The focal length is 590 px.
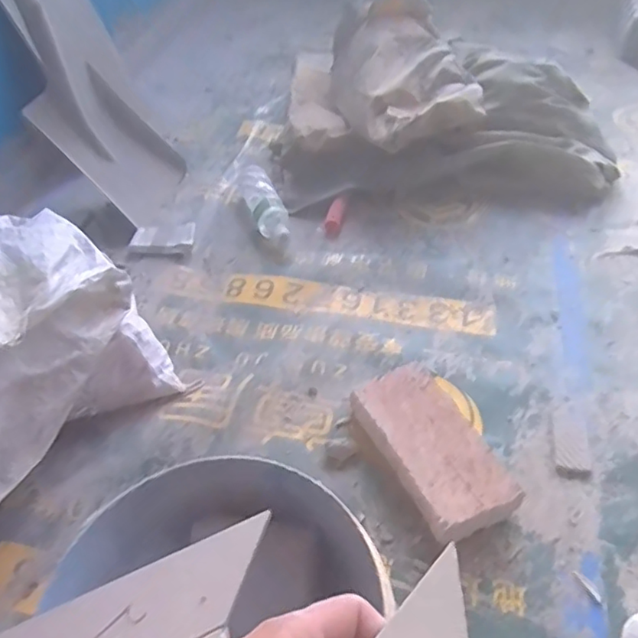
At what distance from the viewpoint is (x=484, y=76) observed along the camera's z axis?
115.1 centimetres

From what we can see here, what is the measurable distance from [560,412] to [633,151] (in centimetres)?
67.6

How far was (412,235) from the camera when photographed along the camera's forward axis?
101.3 centimetres

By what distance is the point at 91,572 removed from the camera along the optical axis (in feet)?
1.392

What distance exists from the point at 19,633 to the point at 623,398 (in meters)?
0.728

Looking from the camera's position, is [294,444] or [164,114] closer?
[294,444]

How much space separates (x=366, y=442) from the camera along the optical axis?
0.748 metres

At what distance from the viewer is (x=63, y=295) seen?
0.689 m

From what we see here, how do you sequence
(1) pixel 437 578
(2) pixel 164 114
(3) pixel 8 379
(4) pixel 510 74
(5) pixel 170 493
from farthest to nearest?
(2) pixel 164 114, (4) pixel 510 74, (3) pixel 8 379, (5) pixel 170 493, (1) pixel 437 578

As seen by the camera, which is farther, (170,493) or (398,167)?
(398,167)

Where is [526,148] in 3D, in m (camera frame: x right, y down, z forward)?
(0.375, -0.309, 1.071)

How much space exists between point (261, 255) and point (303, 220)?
0.404 ft

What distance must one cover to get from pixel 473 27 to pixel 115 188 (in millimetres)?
1084

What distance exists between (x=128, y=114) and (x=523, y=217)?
742mm

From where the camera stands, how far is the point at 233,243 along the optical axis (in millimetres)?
1010

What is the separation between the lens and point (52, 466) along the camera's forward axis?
0.727 m

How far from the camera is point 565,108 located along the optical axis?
110.9 cm

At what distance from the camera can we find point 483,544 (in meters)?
0.655

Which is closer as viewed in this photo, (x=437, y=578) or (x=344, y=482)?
(x=437, y=578)

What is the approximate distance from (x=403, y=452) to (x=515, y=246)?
1.595ft

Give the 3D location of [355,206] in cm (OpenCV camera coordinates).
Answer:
(6.5, -20.2, 105.0)

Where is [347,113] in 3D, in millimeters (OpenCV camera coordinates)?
(53, -384, 1099)

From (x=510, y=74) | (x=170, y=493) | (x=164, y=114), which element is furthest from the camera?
(x=164, y=114)
